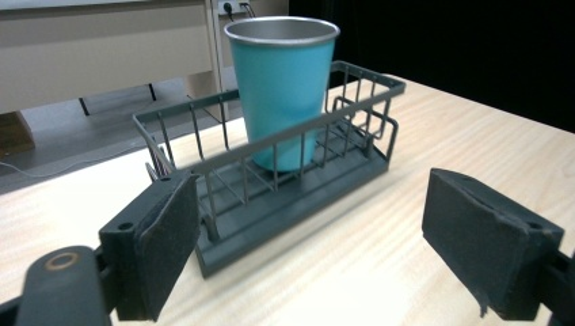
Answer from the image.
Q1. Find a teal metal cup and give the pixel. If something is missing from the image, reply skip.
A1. x=284, y=84

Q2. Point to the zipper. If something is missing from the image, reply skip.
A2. skip

